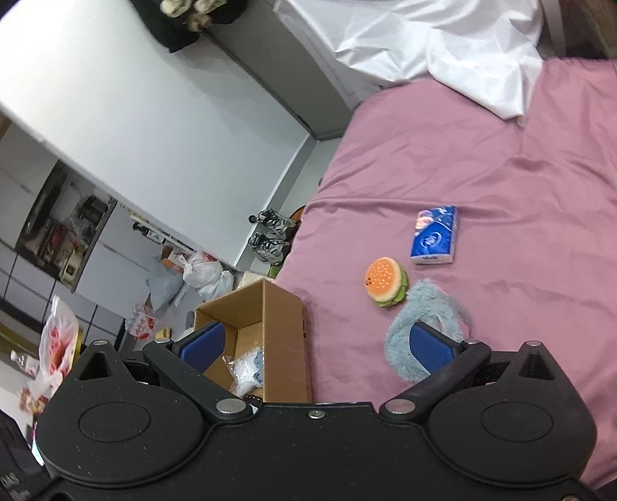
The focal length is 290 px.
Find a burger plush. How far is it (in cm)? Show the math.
Location: (386, 282)
Endpoints: (369, 295), (403, 269)
Apparent span = sqrt((403 - 369)^2 + (295 - 269)^2) = 43 px
Physical span: about 5.1 cm
Depth = focal length * physical span / apparent span = 290 * 5.1 / 43 = 34.4 cm
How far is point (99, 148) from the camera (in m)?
0.915
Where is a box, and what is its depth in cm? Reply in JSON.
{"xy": [266, 308], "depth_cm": 34.1}
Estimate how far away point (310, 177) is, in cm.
153.9
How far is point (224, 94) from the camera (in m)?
1.263
